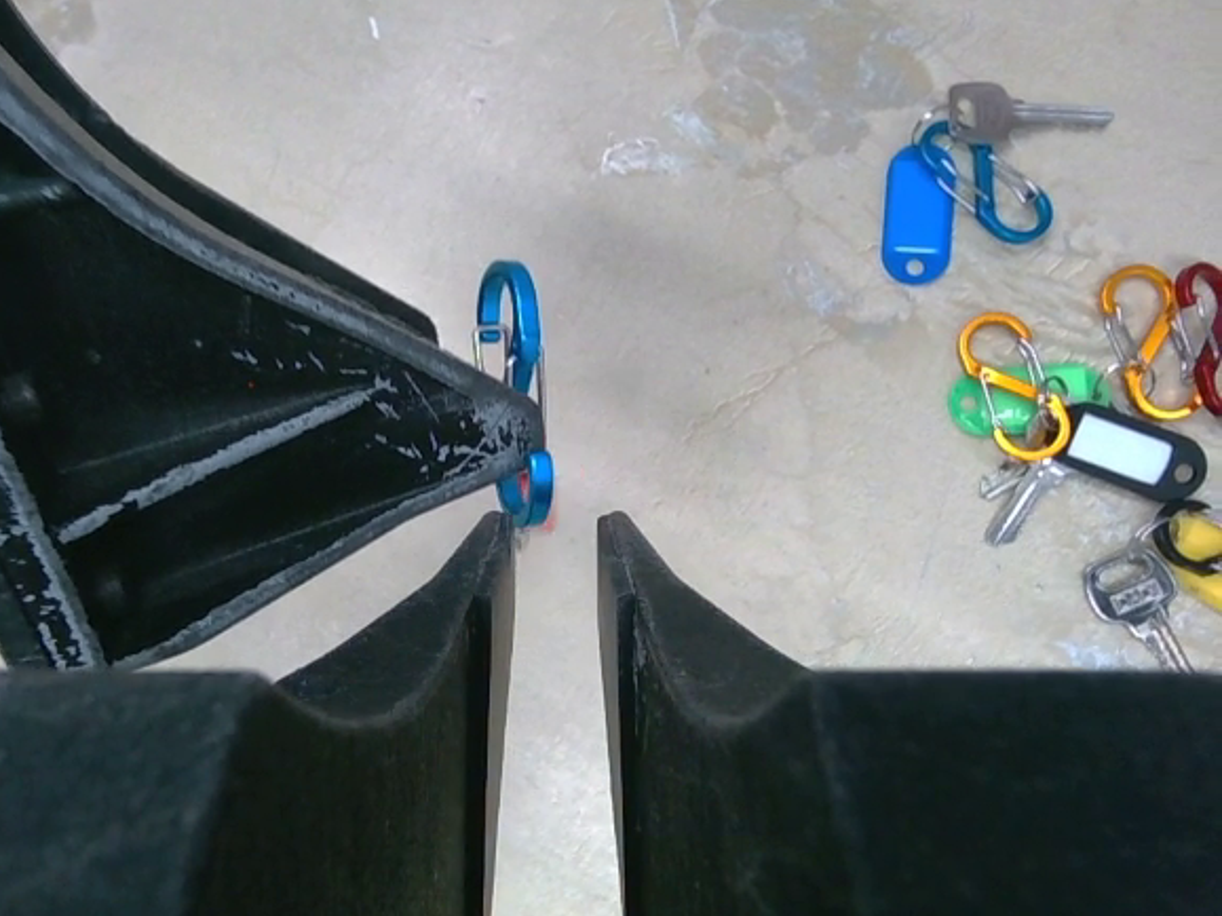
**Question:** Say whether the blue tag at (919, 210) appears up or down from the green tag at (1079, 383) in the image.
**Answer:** Up.

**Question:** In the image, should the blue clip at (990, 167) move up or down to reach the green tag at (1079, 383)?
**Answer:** Down.

